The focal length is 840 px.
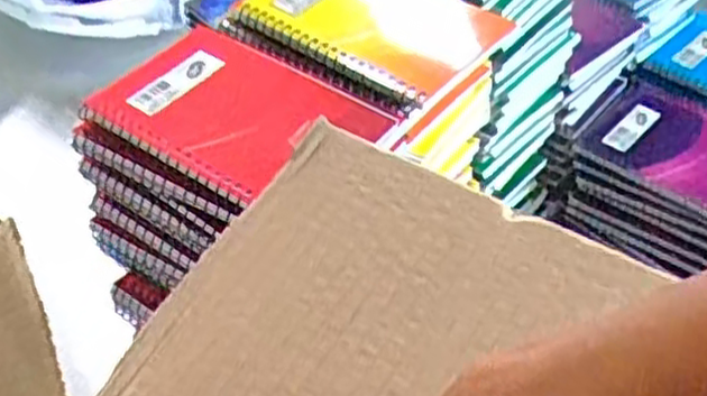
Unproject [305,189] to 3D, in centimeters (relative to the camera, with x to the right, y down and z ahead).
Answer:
(-1.7, -0.3, 30.9)

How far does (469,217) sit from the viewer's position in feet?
0.945

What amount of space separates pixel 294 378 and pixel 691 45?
535 mm

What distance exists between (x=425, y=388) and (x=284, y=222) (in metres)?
0.082

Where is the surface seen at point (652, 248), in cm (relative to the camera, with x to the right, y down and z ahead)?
(22.2, 3.7, 62.4)

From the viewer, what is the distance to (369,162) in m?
0.310

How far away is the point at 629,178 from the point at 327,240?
0.366 meters

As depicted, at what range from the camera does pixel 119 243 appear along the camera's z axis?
44.4cm

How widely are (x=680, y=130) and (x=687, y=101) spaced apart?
4.0cm

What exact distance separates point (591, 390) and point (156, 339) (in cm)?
16.4

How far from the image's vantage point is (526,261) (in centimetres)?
27.2

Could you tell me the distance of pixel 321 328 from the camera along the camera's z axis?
279mm

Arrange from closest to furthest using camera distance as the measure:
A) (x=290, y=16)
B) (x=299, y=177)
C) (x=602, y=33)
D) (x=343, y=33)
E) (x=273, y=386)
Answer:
(x=273, y=386) < (x=299, y=177) < (x=290, y=16) < (x=602, y=33) < (x=343, y=33)

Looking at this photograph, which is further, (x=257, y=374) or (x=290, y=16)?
(x=290, y=16)

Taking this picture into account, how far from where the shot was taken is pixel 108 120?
15.59 inches

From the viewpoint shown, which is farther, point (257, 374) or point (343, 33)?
point (343, 33)

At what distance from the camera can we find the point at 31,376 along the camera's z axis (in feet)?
0.683

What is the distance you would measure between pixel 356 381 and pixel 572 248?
82mm

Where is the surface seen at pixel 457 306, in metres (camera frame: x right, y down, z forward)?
(0.033, 0.035, 0.271)

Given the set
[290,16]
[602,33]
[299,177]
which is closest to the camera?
[299,177]

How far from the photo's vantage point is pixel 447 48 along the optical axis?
2.394 feet

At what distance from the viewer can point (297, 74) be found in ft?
1.368

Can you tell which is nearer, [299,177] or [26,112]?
[299,177]
